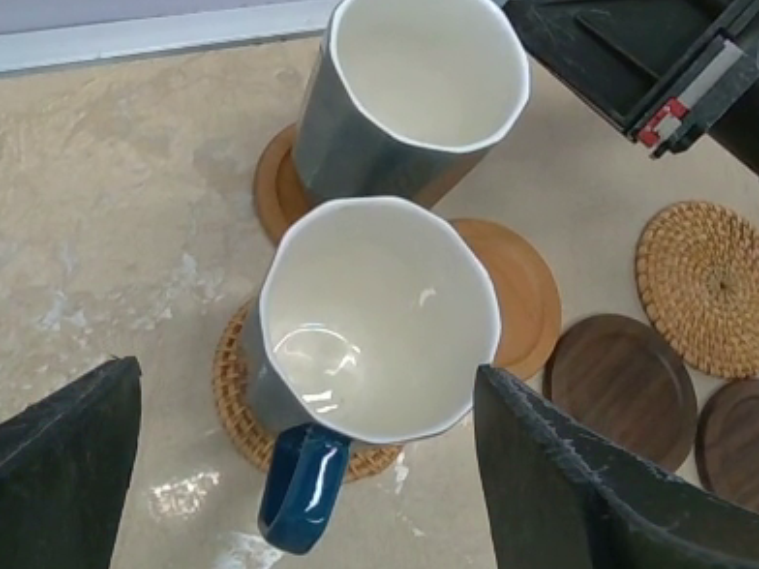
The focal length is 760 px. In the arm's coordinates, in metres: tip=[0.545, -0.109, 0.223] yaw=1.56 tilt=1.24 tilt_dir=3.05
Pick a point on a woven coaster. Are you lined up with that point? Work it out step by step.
Woven coaster: at (711, 279)
Where the gripper would land, going straight down: (210, 484)
Error right in the picture ≈ 0.280 m
Error up in the picture ≈ 0.121 m
Picture right, in the arm's axes = (cos(yaw), sin(yaw)) = (cos(1.56), sin(1.56)) = (0.011, 1.000)
Picture up, in the arm's axes = (-sin(yaw), cos(yaw)) = (-1.000, 0.011)
Move = error right × picture right + error up × picture up = 0.280 × (0.011, 1.000) + 0.121 × (-1.000, 0.011) = (-0.118, 0.281) m
Goal = tip + move = (0.545, -0.109) + (-0.118, 0.281) = (0.427, 0.172) m
Distance to move = √((-0.118)² + 0.281²) = 0.305 m
Lined up (within 0.02 m)? 0.305 ≥ 0.02, so no
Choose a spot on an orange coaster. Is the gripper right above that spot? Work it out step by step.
Orange coaster: at (525, 289)
Where the gripper would land, going straight down: (210, 484)
Error right in the picture ≈ 0.157 m
Error up in the picture ≈ 0.103 m
Picture right, in the arm's axes = (cos(yaw), sin(yaw)) = (cos(1.56), sin(1.56)) = (0.011, 1.000)
Picture up, in the arm's axes = (-sin(yaw), cos(yaw)) = (-1.000, 0.011)
Move = error right × picture right + error up × picture up = 0.157 × (0.011, 1.000) + 0.103 × (-1.000, 0.011) = (-0.101, 0.158) m
Goal = tip + move = (0.545, -0.109) + (-0.101, 0.158) = (0.444, 0.049) m
Distance to move = √((-0.101)² + 0.158²) = 0.188 m
Lined up (within 0.02 m)? 0.188 ≥ 0.02, so no
